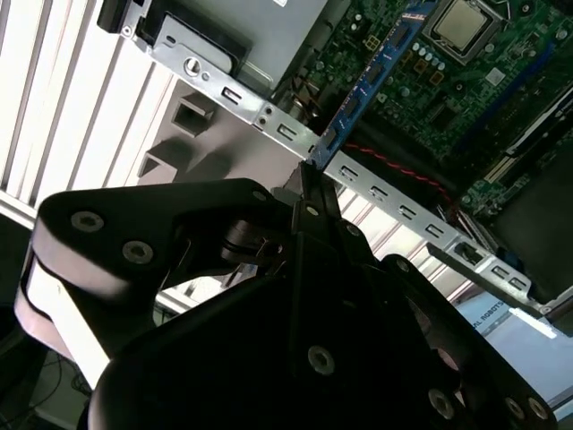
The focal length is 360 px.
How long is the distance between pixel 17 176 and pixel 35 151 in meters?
0.052

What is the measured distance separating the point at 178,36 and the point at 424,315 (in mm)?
185

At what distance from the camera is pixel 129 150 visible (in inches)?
16.19

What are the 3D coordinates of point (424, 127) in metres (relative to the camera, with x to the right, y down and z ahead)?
(0.137, -0.083, 0.345)

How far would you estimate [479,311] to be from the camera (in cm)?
41.2

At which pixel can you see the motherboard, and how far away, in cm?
(466, 90), 32.5 cm

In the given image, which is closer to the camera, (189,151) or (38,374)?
(189,151)

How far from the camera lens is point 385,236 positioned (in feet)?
1.369

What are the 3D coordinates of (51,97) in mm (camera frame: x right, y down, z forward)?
(-263, -130, 394)

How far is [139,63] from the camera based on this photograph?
36.5cm

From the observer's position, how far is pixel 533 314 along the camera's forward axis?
0.821 ft

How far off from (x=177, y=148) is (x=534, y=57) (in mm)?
354

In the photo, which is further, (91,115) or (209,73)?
(91,115)

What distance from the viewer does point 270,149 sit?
382mm

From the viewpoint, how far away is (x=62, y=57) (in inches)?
14.67

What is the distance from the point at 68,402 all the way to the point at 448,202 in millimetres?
2288

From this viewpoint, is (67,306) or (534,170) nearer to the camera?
(67,306)

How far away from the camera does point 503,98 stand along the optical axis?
1.033ft
